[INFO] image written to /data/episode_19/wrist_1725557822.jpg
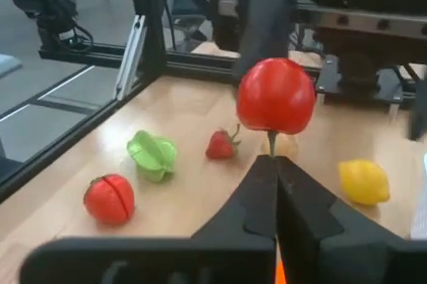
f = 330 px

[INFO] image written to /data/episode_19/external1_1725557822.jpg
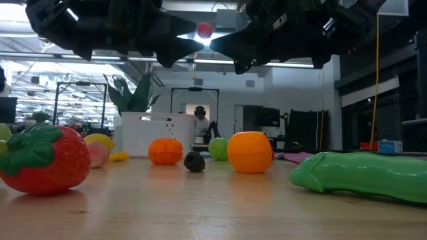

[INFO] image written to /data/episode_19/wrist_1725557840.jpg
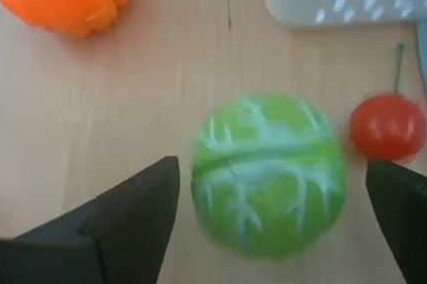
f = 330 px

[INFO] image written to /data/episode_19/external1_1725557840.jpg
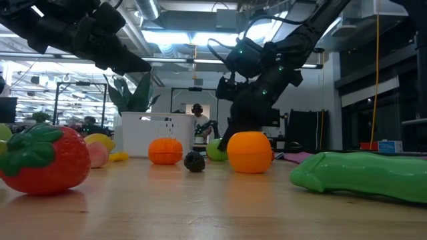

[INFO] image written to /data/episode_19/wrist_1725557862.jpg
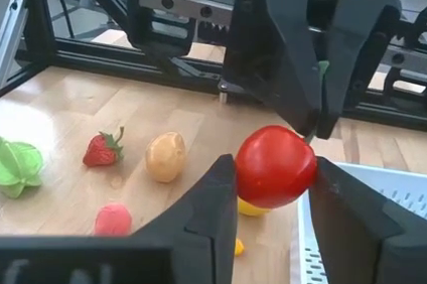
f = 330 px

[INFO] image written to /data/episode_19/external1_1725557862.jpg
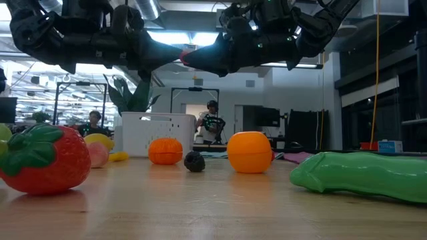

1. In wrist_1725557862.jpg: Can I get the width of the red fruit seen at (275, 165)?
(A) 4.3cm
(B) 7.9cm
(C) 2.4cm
C
